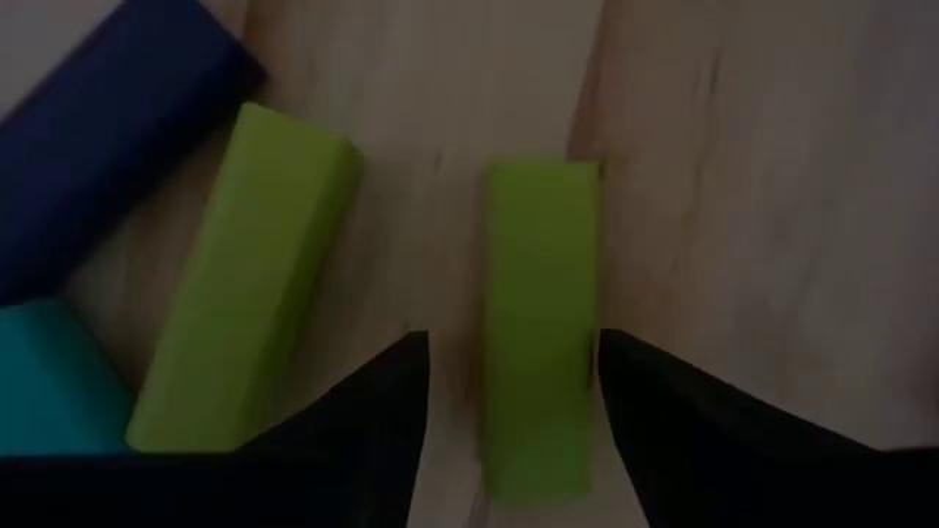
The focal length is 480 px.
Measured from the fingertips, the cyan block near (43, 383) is 100 mm away.
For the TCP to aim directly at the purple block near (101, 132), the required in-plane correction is 84 mm left and 49 mm up.
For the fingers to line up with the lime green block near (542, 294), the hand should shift 4 mm right.
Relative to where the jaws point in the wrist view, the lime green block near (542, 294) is 16 mm up.
